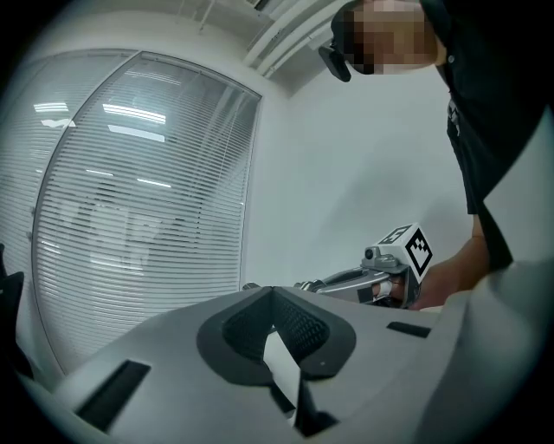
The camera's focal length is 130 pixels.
<question>I need to know which is nearer the camera, pixel [377, 205] or pixel [201, 193].</question>
<answer>Pixel [377, 205]</answer>
<question>How far away does pixel [210, 238] sit from the point where this was shot?</question>
<answer>57.2 centimetres</answer>
<question>Could you work out the distance between pixel [210, 238] and pixel [254, 131]?</question>
<answer>70.1 centimetres</answer>
<question>distance camera pixel [203, 245]</question>
<answer>54.9 centimetres</answer>
<question>How far is pixel [203, 245] to pixel [377, 205]?</question>
<answer>74.5 centimetres</answer>
<question>How far from the camera would you say pixel [378, 248] is?</question>
<answer>18.0 centimetres</answer>
